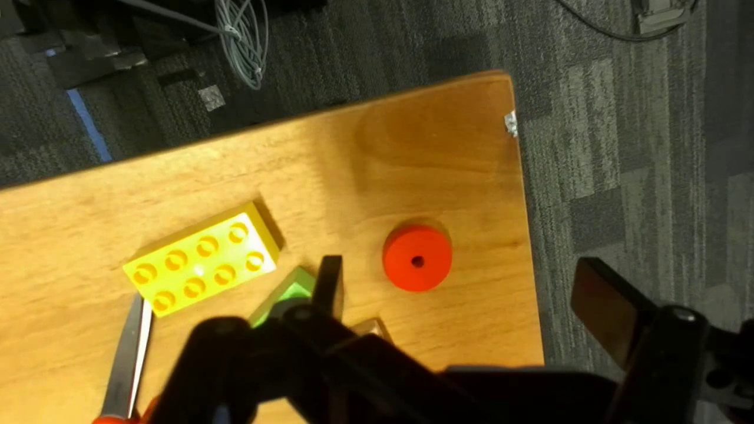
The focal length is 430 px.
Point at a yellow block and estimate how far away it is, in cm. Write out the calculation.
Position in the image: (200, 259)
Endpoints: (136, 289), (270, 232)
Apparent size = √((270 - 136)² + (289 - 232)²) = 146 px
Real size ≈ 6.7 cm
Distance = focal length · real size / apparent size = 430 · 6.7 / 146 = 19.7 cm
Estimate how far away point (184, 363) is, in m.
0.095
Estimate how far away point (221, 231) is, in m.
0.198
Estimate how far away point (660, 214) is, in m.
1.250
